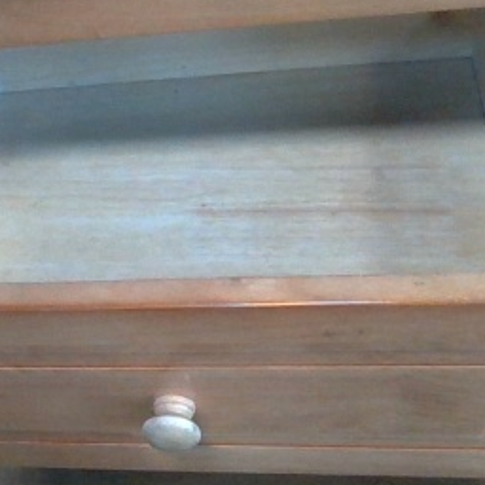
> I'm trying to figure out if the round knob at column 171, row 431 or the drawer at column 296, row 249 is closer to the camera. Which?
The round knob
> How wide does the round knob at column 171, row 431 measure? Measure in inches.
0.8 inches
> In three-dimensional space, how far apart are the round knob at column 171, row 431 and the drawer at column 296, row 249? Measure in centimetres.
14.9 centimetres
